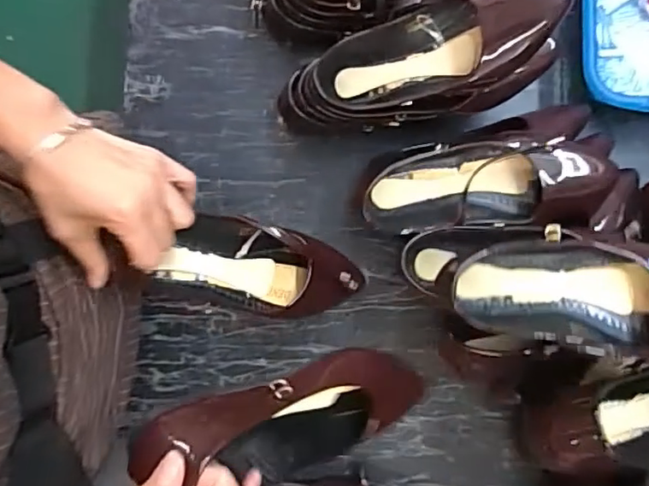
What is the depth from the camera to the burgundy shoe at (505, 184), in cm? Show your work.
Edge pixels: (364, 192), (617, 176)
Actual size parallel to the image plane ≈ 24.1 cm
Size in the image = sqrt((617 - 364)^2 + (192 - 176)^2) = 254 px
Focal length ≈ 570 px
Distance from the camera = focal length * actual size / size in the image = 570 * 24.1 / 254 = 54.1 cm
